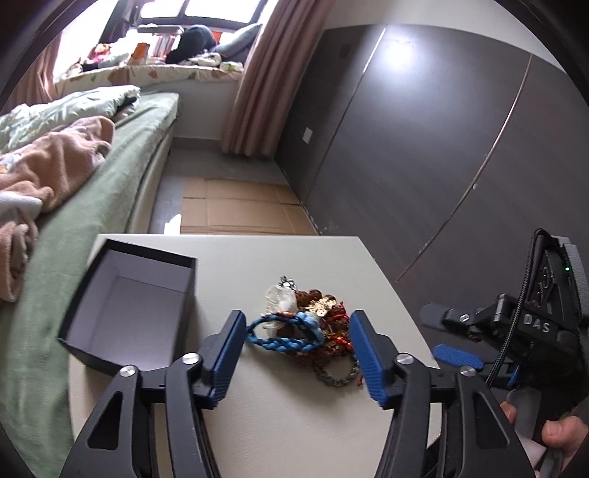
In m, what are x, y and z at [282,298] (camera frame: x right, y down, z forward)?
(-0.014, 0.045, 0.238)

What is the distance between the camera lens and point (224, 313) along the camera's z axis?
0.225 meters

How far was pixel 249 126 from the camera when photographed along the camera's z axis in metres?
1.345

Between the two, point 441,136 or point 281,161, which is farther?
point 281,161

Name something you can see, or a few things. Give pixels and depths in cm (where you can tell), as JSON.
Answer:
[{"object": "dark wardrobe wall", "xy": [442, 147], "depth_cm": 52.8}, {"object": "blue braided bracelet", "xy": [285, 333]}, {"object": "white table", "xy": [280, 423], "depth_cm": 16.1}, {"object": "open black box", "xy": [129, 309], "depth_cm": 17.9}]

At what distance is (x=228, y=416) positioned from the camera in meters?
0.152

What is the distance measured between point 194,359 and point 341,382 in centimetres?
17.9

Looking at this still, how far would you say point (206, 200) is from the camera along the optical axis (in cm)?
106.0

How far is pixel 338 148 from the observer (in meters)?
0.992

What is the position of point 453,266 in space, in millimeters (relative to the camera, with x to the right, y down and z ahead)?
(447, 30, 531)

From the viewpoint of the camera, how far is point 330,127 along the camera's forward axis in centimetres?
103.2

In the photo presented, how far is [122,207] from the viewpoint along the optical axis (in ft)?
1.121

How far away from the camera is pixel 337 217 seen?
101.7cm

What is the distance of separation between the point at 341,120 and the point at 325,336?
106.1 centimetres

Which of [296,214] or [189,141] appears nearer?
[296,214]

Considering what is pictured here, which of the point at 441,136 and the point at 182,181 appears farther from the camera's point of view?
the point at 182,181

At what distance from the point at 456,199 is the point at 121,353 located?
757 mm

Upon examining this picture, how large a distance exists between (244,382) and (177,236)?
0.203 m
